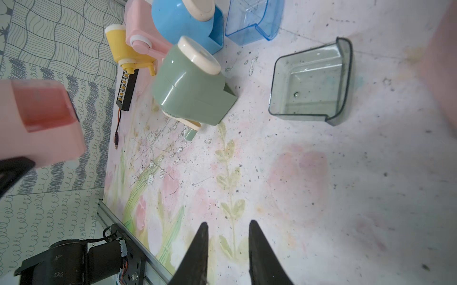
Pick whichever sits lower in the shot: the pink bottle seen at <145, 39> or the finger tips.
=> the finger tips
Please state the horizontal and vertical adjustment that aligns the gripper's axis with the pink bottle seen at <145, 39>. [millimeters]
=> 146 mm to the left; 110 mm up
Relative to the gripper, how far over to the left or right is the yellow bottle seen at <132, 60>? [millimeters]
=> 204 mm to the left
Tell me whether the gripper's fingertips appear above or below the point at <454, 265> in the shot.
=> above
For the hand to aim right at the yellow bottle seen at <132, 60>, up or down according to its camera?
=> up
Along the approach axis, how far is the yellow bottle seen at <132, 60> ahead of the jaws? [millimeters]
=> 312 mm
